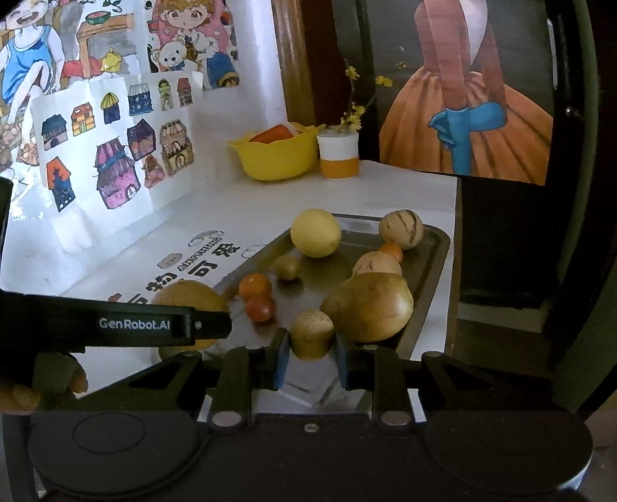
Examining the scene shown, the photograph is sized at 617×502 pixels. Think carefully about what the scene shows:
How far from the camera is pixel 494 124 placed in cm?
67.6

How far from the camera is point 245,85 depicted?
606 mm

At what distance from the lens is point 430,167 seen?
832 millimetres

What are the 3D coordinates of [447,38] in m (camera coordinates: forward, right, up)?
(0.572, 0.397, 0.663)

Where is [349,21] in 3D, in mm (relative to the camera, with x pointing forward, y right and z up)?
(628, 115, 734)

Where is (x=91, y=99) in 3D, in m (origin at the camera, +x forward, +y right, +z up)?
(0.290, -0.341, 0.259)

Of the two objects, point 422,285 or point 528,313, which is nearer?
point 422,285

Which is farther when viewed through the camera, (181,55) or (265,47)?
(265,47)

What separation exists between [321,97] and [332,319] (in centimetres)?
66.1

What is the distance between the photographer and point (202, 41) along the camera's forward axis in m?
0.445

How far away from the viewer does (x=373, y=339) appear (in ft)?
0.649

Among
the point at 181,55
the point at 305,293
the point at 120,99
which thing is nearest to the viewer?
the point at 305,293

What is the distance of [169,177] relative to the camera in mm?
472

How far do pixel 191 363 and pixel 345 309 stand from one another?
13.3 centimetres

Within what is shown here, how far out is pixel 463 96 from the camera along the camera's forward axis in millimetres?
664

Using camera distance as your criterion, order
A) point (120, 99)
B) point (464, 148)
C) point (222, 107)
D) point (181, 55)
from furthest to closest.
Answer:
point (464, 148) > point (222, 107) > point (181, 55) > point (120, 99)

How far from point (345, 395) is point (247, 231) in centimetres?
30.4

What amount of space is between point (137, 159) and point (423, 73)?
78.3 centimetres

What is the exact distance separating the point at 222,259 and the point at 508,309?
1.167m

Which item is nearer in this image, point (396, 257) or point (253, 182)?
point (396, 257)

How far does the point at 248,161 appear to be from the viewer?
0.565 m

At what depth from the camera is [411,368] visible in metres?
0.088

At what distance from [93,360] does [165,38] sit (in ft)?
1.829
